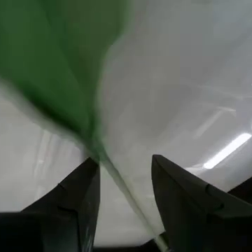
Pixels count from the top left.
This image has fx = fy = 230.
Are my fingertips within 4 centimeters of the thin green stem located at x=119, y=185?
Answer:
No.
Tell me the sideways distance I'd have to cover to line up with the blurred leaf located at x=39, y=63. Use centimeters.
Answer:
Left: 3.4 centimeters.
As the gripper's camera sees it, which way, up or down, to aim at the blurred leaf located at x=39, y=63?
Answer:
Up.
